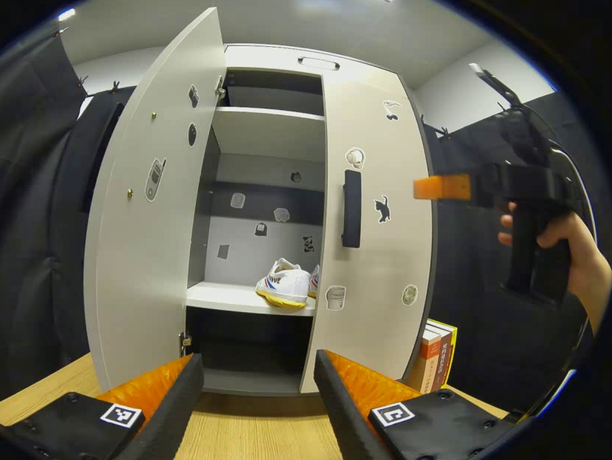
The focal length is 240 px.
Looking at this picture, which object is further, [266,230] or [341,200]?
[266,230]

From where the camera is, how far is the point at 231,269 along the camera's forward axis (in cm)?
66.5

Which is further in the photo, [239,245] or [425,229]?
[239,245]

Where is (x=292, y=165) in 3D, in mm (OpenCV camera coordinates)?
(-35, -228, 715)

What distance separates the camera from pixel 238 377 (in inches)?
15.99

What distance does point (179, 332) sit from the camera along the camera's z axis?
344 millimetres

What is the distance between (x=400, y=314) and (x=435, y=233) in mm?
199

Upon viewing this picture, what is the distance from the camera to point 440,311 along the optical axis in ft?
3.41

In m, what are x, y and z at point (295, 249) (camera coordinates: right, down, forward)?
(-0.031, 0.066, 0.715)

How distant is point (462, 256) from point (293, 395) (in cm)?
113.6

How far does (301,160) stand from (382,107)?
0.33 meters

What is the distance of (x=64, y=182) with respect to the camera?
535 mm

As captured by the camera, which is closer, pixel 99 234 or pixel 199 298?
pixel 99 234

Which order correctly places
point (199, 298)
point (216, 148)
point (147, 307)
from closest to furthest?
1. point (147, 307)
2. point (199, 298)
3. point (216, 148)

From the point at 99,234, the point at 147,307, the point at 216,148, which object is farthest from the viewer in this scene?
the point at 216,148

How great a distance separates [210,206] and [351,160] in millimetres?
414

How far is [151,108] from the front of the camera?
0.584ft

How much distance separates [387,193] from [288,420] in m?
0.59

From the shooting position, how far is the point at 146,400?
0.06m

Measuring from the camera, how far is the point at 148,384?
74 mm

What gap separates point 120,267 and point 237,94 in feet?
1.99

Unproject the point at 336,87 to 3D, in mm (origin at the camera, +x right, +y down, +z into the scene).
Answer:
(89, -371, 453)

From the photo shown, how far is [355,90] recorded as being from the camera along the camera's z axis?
0.46 meters
